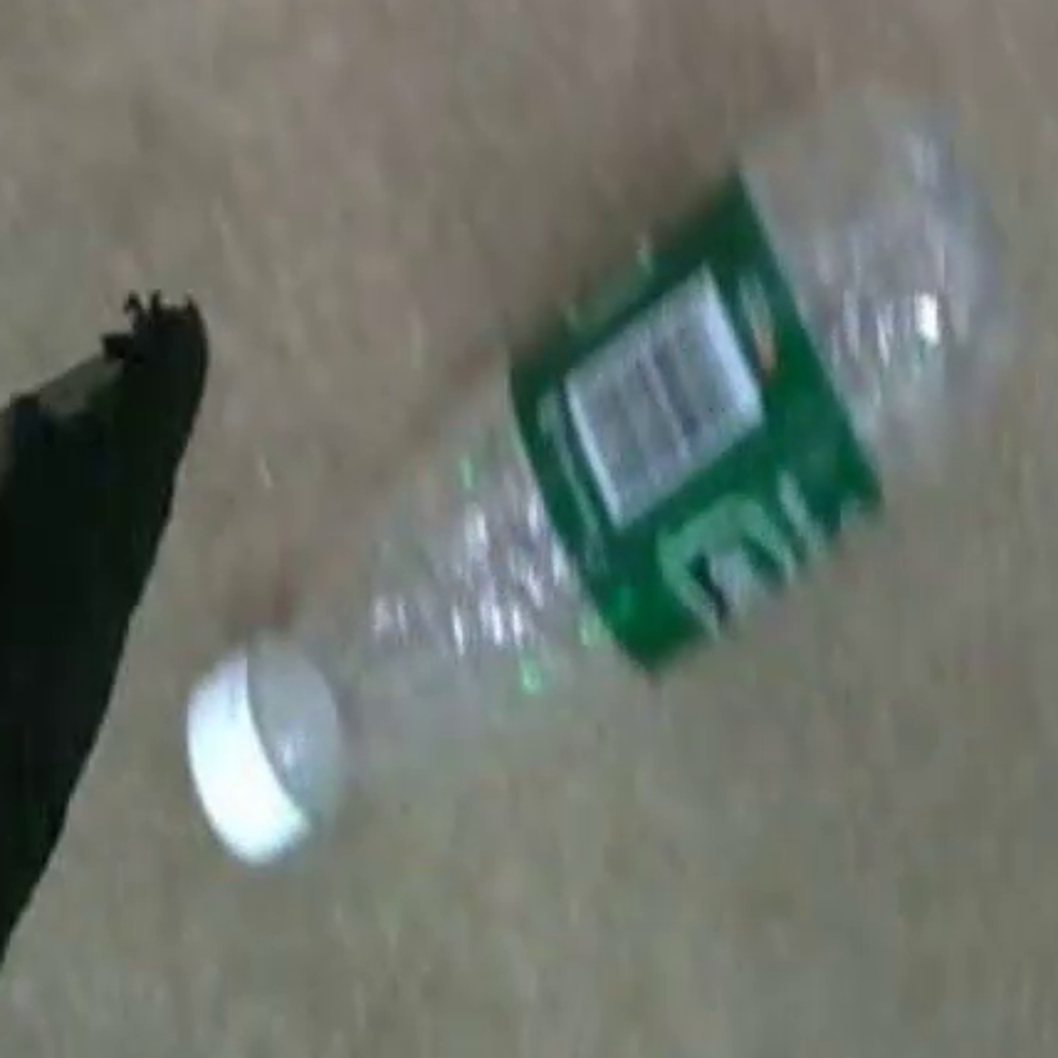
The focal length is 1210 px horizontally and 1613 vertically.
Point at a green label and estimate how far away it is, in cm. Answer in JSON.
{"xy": [690, 438], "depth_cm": 22.3}
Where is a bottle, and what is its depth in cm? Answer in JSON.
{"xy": [797, 344], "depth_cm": 22.1}
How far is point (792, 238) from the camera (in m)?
0.235
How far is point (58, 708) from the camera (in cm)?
9.9
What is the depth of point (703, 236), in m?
0.233
